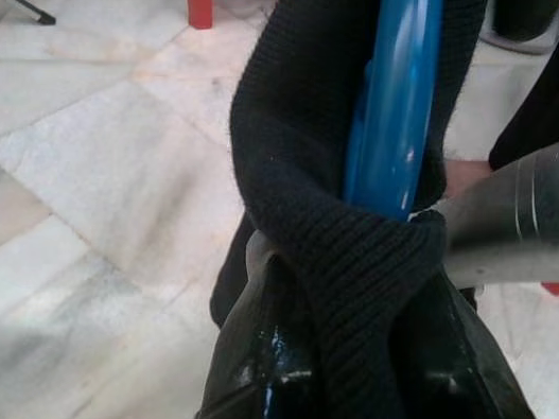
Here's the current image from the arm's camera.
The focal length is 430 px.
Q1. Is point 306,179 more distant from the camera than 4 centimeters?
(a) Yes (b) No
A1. (a)

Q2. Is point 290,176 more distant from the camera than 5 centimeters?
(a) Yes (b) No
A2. (a)

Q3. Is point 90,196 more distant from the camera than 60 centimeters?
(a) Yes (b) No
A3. (a)

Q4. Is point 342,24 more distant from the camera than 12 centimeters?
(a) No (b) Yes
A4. (a)

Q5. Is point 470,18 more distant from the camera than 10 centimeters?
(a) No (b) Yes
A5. (a)

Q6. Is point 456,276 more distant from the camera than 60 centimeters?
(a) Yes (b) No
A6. (b)

